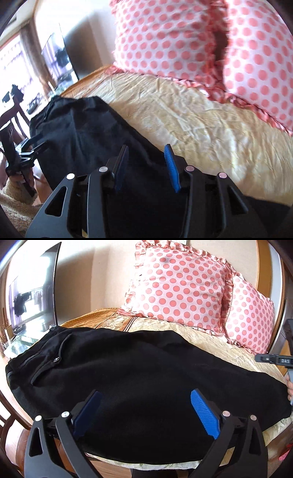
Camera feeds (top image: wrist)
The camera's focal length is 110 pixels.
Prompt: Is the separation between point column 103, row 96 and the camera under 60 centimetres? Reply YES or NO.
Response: YES.

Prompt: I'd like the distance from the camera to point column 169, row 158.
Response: 9.2 centimetres.

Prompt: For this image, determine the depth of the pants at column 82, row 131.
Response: 25.2 centimetres.

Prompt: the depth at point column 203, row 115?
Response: 23.9 centimetres.

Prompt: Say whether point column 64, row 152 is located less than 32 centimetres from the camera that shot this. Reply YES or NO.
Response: YES.

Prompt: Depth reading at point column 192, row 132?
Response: 21.4 centimetres.

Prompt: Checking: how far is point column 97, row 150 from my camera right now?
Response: 21.3 centimetres.

